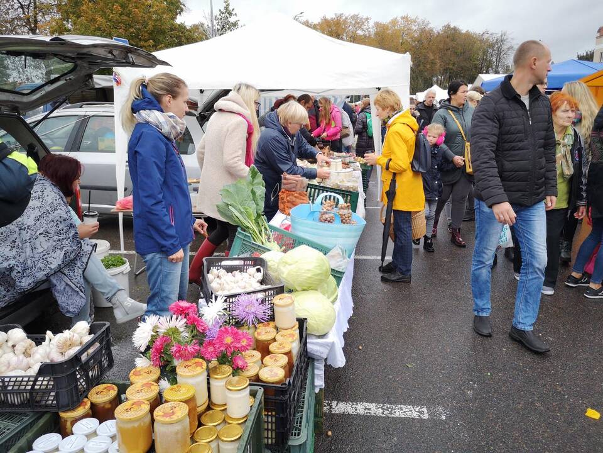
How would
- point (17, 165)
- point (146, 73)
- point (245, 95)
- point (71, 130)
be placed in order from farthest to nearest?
point (71, 130) → point (146, 73) → point (245, 95) → point (17, 165)

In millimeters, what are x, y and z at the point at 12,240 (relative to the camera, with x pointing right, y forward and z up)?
(-1986, 2902, -97)

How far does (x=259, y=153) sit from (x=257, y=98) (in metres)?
0.55

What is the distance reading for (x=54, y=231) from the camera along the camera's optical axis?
297cm

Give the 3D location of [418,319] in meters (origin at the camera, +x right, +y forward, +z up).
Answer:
(1.13, 4.07, -0.89)

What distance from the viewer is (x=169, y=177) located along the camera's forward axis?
2723 mm

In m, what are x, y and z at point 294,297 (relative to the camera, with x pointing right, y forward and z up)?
(-0.04, 2.36, -0.40)

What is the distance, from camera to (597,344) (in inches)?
142

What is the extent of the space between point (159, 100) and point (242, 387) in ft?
6.51

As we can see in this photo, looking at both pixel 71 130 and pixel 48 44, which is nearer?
pixel 48 44

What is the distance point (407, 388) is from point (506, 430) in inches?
26.2

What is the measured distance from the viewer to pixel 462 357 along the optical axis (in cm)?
341

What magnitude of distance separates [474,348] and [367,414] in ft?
4.29

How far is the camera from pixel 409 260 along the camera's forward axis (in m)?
4.84

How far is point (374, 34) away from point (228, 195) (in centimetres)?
5485

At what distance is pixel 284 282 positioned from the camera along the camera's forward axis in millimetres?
2479

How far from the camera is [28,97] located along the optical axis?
3732 mm

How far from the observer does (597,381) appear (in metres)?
3.09

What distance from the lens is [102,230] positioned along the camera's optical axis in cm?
702

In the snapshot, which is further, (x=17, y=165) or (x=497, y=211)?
(x=497, y=211)

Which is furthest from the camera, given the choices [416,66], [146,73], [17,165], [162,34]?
[416,66]

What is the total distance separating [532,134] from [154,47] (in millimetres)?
22804

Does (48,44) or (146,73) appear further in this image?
(146,73)
